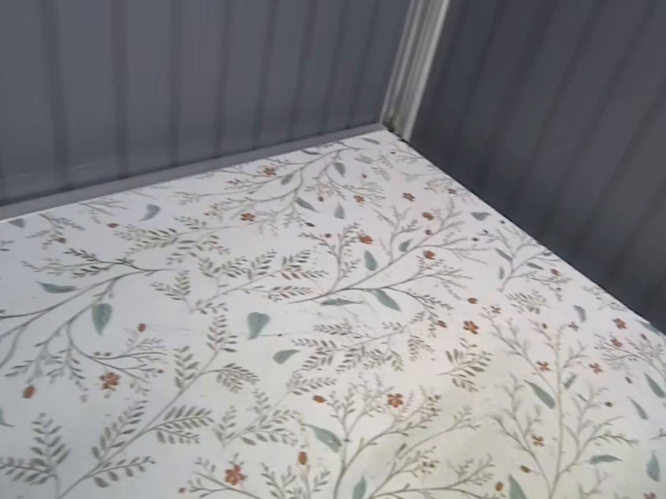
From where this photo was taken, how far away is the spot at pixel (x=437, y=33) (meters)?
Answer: 0.767
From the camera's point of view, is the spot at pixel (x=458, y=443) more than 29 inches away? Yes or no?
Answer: no
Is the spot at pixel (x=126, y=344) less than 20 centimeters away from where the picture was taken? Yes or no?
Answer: no
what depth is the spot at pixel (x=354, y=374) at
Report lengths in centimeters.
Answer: 44.7
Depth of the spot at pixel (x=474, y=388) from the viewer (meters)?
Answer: 0.459
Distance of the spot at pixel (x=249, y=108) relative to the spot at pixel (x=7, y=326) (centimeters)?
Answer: 35.6
